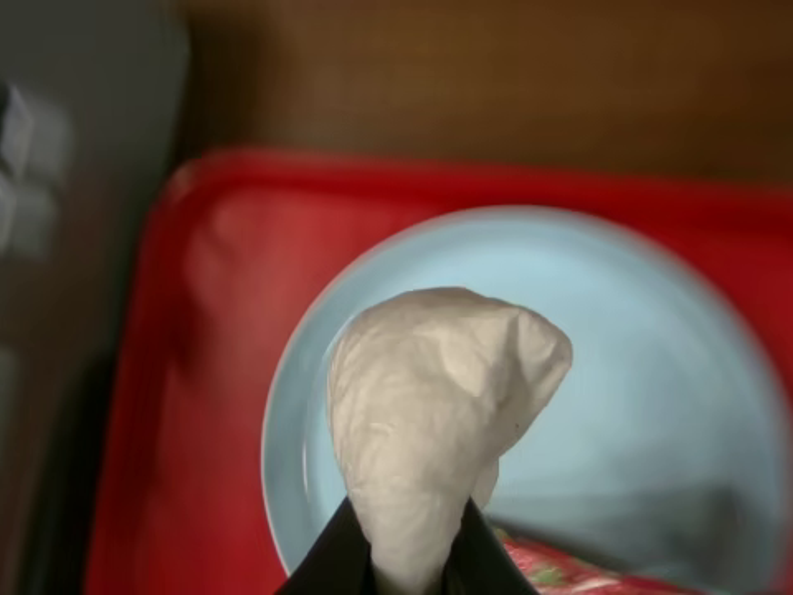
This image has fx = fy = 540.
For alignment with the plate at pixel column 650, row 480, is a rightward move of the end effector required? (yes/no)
yes
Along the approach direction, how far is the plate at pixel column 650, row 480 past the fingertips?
66 mm
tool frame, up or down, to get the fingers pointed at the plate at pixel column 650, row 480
down
